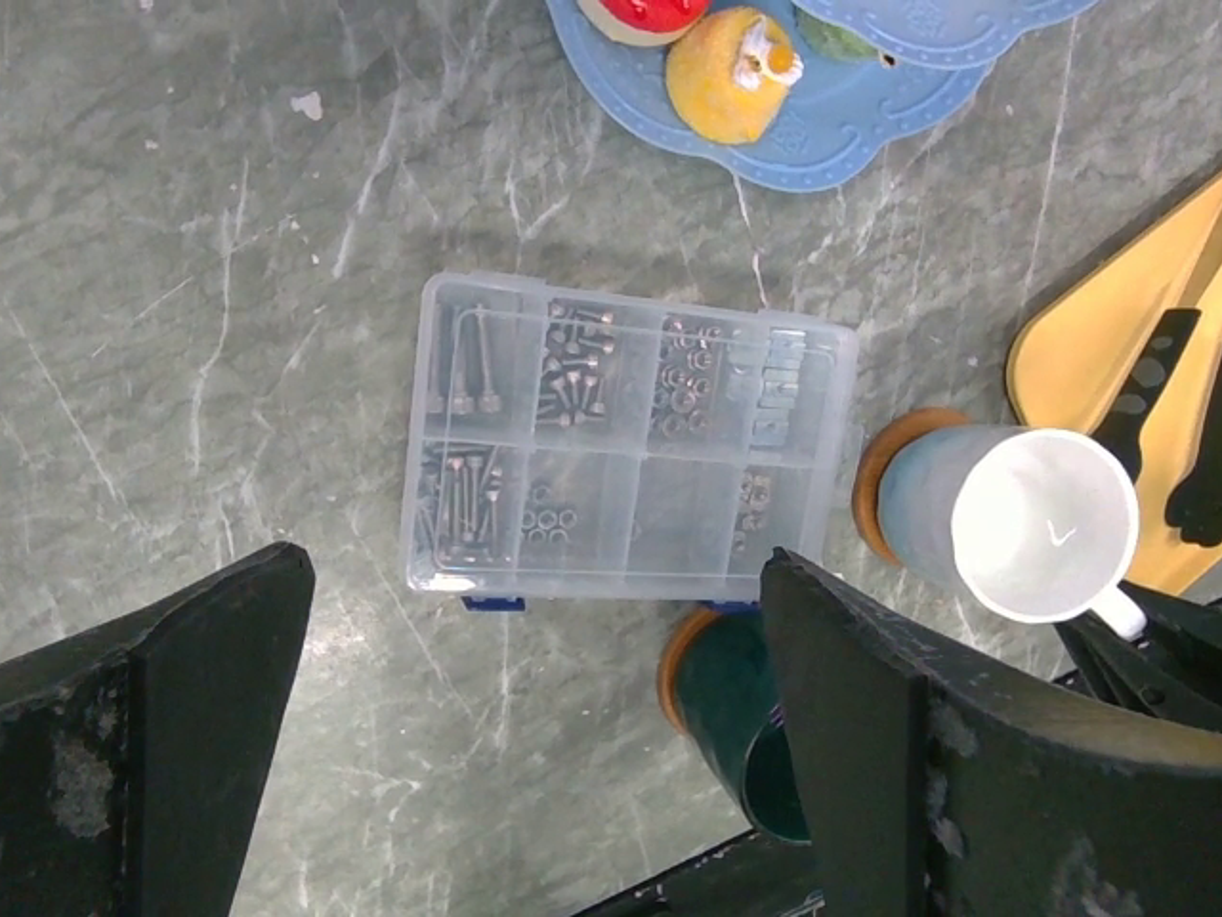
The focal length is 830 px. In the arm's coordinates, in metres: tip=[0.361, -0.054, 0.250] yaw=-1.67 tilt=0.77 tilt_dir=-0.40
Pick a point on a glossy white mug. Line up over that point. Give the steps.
Glossy white mug: at (1009, 511)
Going straight down, the gripper lands at: (415, 427)
Gap right in the image ≈ 0.278 m
Gap up in the image ≈ -0.043 m
Image right, in the arm's axes = (cos(yaw), sin(yaw)) = (cos(-1.67), sin(-1.67)) = (-0.099, -0.995)
Image up, in the arm's axes = (-sin(yaw), cos(yaw)) = (0.995, -0.099)
Move = gap right × image right + gap up × image up = 0.278 × (-0.099, -0.995) + (-0.043) × (0.995, -0.099) = (-0.070, -0.272) m
New position = tip + move = (0.361, -0.054) + (-0.070, -0.272) = (0.291, -0.326) m
Distance to move = √((-0.070)² + (-0.272)²) = 0.281 m
Lined up before moving (within 0.02 m)? 0.281 ≥ 0.02, so no
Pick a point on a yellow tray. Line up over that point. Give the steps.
Yellow tray: at (1075, 348)
Going straight down, the gripper lands at: (415, 427)
Gap right in the image ≈ 0.378 m
Gap up in the image ≈ 0.034 m
Image right, in the arm's axes = (cos(yaw), sin(yaw)) = (cos(-1.67), sin(-1.67)) = (-0.099, -0.995)
Image up, in the arm's axes = (-sin(yaw), cos(yaw)) = (0.995, -0.099)
Move = gap right × image right + gap up × image up = 0.378 × (-0.099, -0.995) + 0.034 × (0.995, -0.099) = (-0.004, -0.379) m
New position = tip + move = (0.361, -0.054) + (-0.004, -0.379) = (0.357, -0.433) m
Distance to move = √((-0.004)² + (-0.379)²) = 0.379 m
Lined up before moving (within 0.02 m)? 0.379 ≥ 0.02, so no
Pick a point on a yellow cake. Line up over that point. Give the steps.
Yellow cake: at (732, 71)
Going straight down, the gripper lands at: (415, 427)
Gap right in the image ≈ 0.131 m
Gap up in the image ≈ 0.147 m
Image right, in the arm's axes = (cos(yaw), sin(yaw)) = (cos(-1.67), sin(-1.67)) = (-0.099, -0.995)
Image up, in the arm's axes = (-sin(yaw), cos(yaw)) = (0.995, -0.099)
Move = gap right × image right + gap up × image up = 0.131 × (-0.099, -0.995) + 0.147 × (0.995, -0.099) = (0.133, -0.145) m
New position = tip + move = (0.361, -0.054) + (0.133, -0.145) = (0.494, -0.199) m
Distance to move = √(0.133² + (-0.145)²) = 0.197 m
Lined up before moving (within 0.02 m)? 0.197 ≥ 0.02, so no
